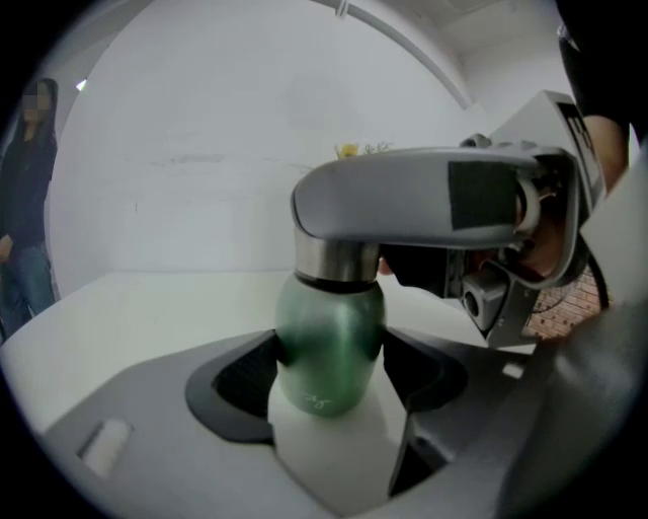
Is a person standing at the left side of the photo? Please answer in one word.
Yes
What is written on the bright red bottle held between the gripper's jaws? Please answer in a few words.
The bottle is green, not red.
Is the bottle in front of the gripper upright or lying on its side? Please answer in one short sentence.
The bottle is standing upright.
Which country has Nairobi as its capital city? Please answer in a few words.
Kenya
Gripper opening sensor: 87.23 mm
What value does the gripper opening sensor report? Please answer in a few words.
87.23 mm
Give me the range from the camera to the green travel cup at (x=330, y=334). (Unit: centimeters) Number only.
8
